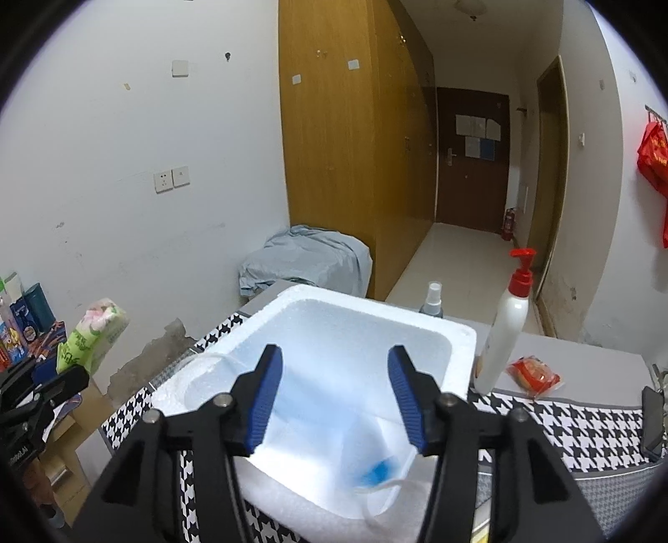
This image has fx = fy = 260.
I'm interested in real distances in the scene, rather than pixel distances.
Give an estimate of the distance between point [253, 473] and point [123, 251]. ~1.039 m
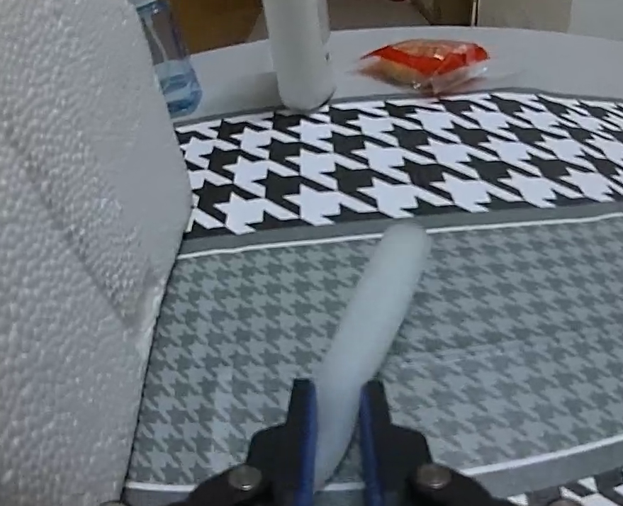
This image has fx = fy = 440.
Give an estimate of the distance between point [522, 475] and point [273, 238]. ~0.138 m
